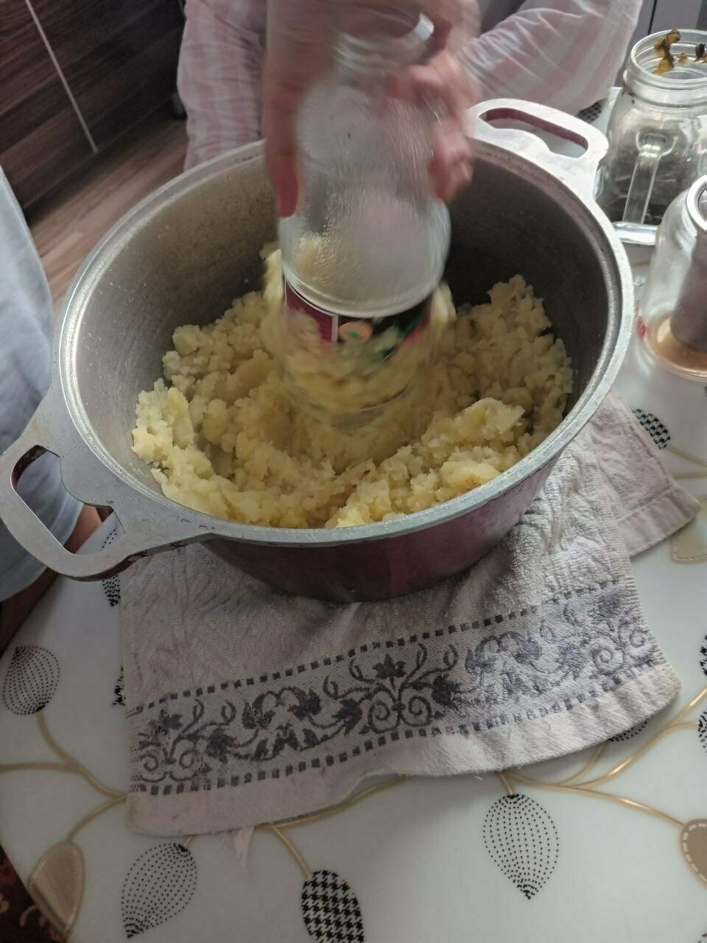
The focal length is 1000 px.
1. What's the depth to the kitchen towel at pixel x=399, y=659 in cm? Roughly is fine. Return JSON.
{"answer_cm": 57}
2. What is the Euclidean distance between the kitchen towel at pixel x=399, y=659 and the glass jar at pixel x=361, y=225 in cm? Roughly is fine. Return JSON.
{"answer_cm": 24}
3. Please tell me the depth of the glass jar at pixel x=361, y=225 as seen from the camera. Give it in cm. Roughly is fine. Return JSON.
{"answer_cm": 54}
4. Camera distance of the point at x=638, y=720 in cm? Roughly is fine. Return JSON.
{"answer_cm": 53}
5. depth of the point at x=303, y=624
Give it in cm. Roughly is fine. Return JSON.
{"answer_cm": 59}
6. For this image, determine the depth of the point at x=704, y=242. Give it in cm. Roughly is fine. Return JSON.
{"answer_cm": 58}
